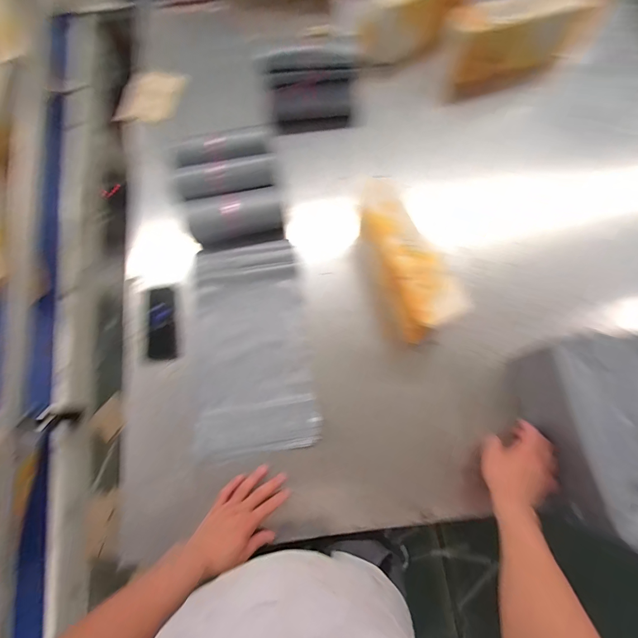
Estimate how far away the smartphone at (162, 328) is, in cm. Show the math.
Edges: (162, 287), (162, 361)
Actual span across the line of sight ≈ 15.8 cm
Span in the image = 361 - 287 = 74 px
Focal length ≈ 340 px
Distance from the camera = focal length * actual span / span in the image = 340 * 15.8 / 74 = 72.6 cm
